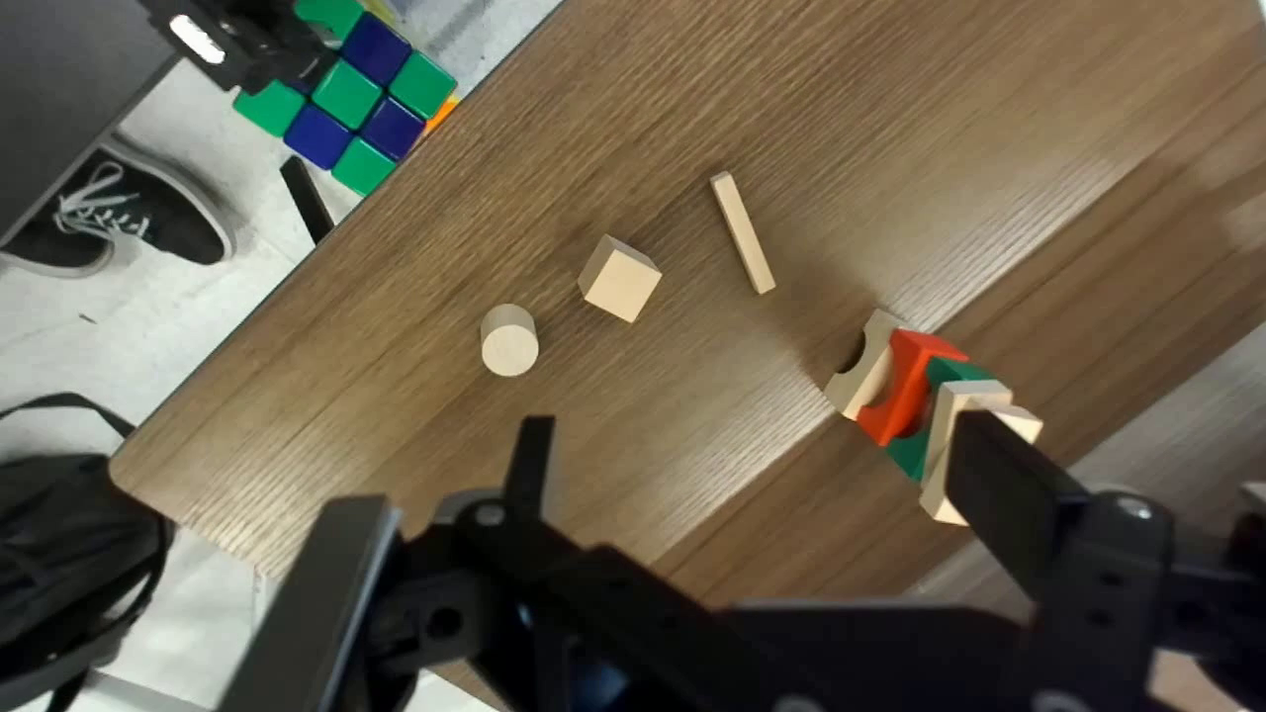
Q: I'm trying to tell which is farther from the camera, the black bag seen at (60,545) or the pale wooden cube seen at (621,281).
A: black bag
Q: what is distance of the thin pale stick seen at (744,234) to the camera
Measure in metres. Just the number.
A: 0.388
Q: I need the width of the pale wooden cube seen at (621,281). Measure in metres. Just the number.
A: 0.037
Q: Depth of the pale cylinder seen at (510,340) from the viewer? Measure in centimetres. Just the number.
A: 36.8
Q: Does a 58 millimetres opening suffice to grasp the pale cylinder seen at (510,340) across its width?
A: Yes
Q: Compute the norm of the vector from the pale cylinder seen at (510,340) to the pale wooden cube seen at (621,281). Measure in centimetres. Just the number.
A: 6.4
